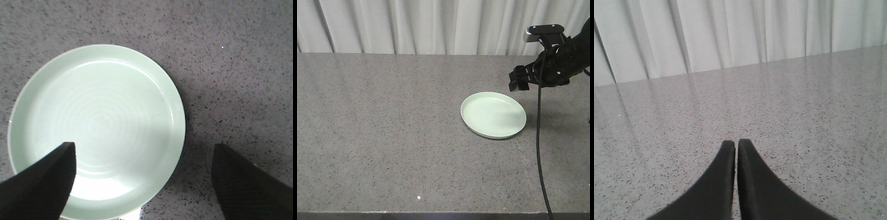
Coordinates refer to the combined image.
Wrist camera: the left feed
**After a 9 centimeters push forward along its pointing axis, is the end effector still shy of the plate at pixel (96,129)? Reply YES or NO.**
YES

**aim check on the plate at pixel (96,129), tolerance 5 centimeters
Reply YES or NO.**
NO

